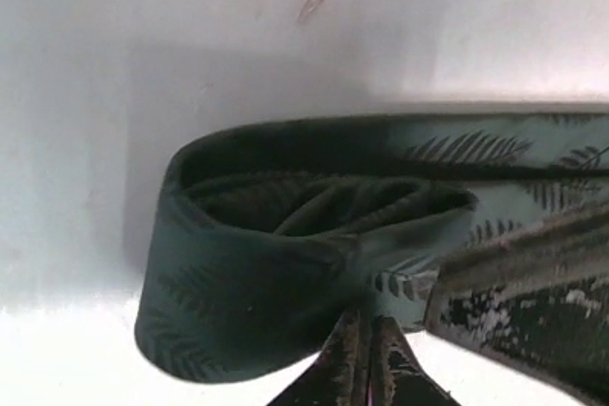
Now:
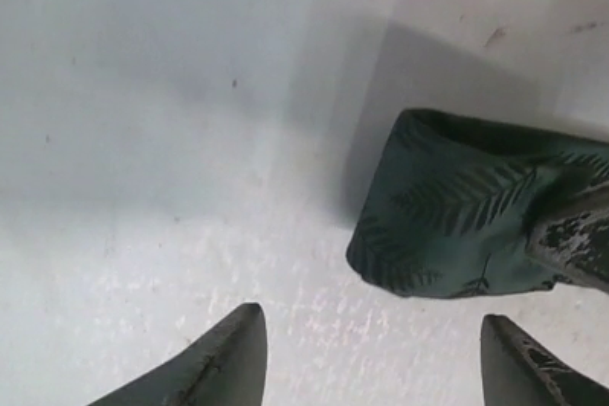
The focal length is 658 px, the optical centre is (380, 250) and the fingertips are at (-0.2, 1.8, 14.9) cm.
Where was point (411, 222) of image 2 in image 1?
[185, 311]
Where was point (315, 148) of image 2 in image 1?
[83, 197]
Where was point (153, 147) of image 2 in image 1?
out of view
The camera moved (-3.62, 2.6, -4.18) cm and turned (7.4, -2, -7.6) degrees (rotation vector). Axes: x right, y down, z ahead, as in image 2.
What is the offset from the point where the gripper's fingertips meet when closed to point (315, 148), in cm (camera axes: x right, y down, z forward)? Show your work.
Match in image 1: (83, 197)
Lens distortion: small
Without the rotation = (83, 197) rotated by (-7.4, 2, 7.6) degrees = (116, 246)
Disparity in x = 116 - 315 = -199 px
Pixels from centre = 116 - 380 = -264 px
Depth = (focal length * move right - pixels from centre * move ahead) / disparity = (658 * (-3.62) - (-264) * (-4.18)) / (-199) = (-2381.96 - 1103.52) / (-199) = -3485.48 / (-199) = 17.5 cm
Right of the camera = (x - centre x) * depth / focal length = (315 - 380) * 17.5 / 658 = -1.7 cm
Down from the camera = (y - centre y) * depth / focal length = (148 - 250) * 17.5 / 658 = -2.7 cm
Offset = (right, down, depth) - fingertips = (-1.7, -2.7, 17.5) - (-0.2, 1.8, 14.9) = (-1.5, -4.5, 2.6) cm
Would closing now pinch that exact spot? no
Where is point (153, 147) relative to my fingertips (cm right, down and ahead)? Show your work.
Match in image 1: out of view, so can't triangulate
Depth by eye: about 15.9 cm
Right of the camera = (x - centre x) * depth / focal length = (153 - 380) * 15.9 / 658 = -5.5 cm
Down from the camera = (y - centre y) * depth / focal length = (147 - 250) * 15.9 / 658 = -2.5 cm
Offset = (right, down, depth) - fingertips = (-5.5, -2.5, 15.9) - (-0.2, 1.8, 14.9) = (-5.3, -4.3, 1.0) cm
Would closing now pinch that exact spot? no
